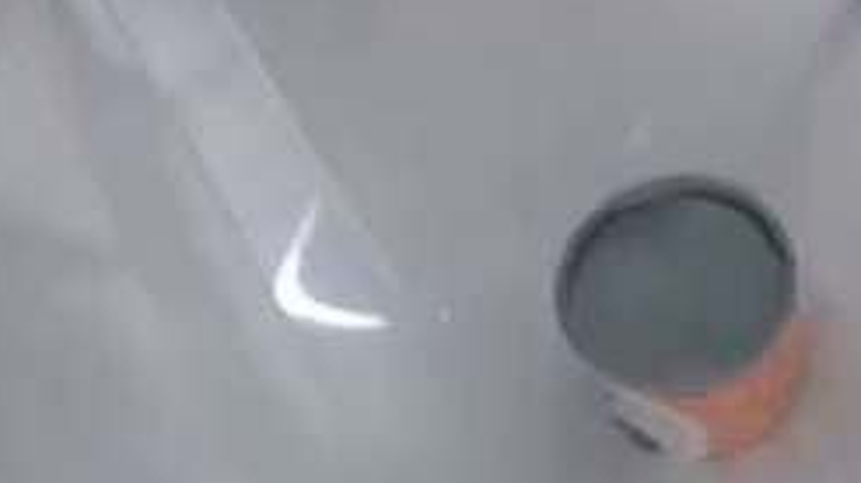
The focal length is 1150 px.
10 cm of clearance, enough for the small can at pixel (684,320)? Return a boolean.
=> true
